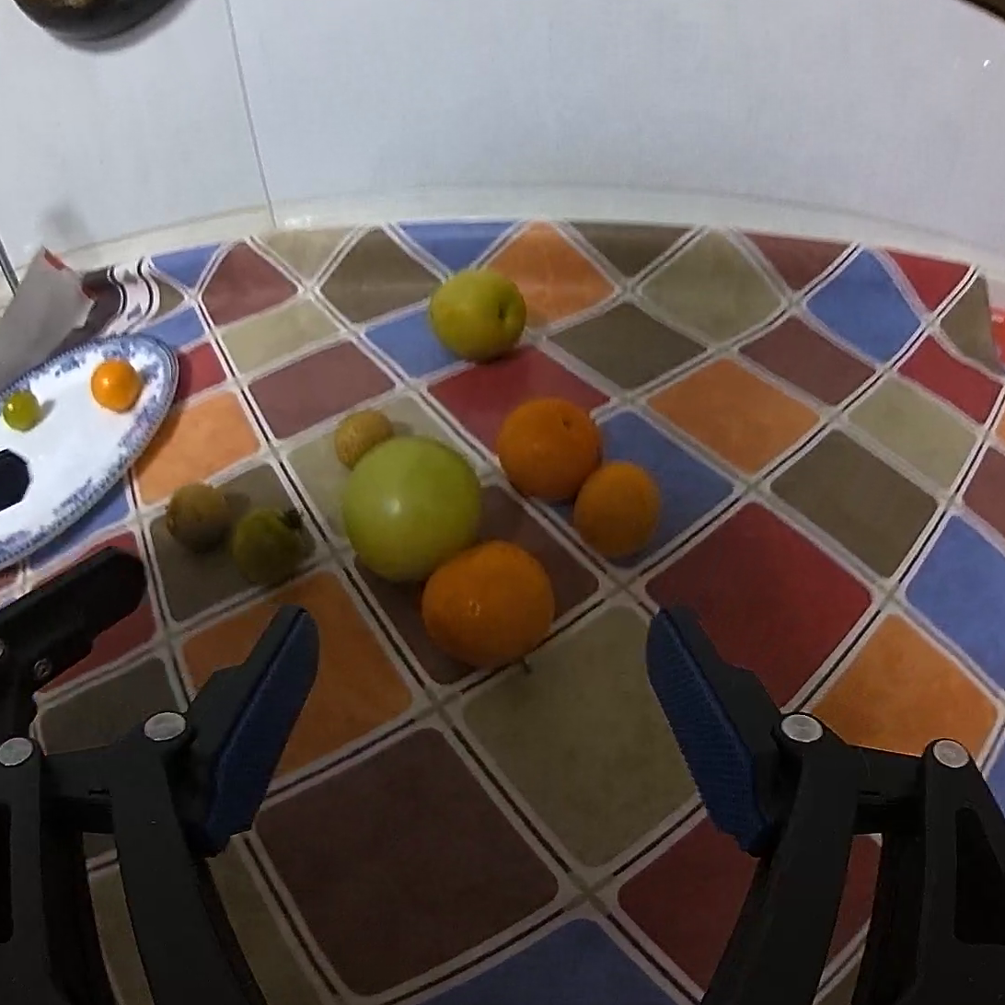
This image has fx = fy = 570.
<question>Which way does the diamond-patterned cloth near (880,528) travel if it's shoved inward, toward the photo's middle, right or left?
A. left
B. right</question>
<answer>A</answer>
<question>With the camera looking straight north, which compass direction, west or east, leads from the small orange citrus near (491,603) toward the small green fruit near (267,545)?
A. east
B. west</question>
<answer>B</answer>
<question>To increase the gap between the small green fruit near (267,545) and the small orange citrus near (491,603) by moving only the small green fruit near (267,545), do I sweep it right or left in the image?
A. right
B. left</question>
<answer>B</answer>
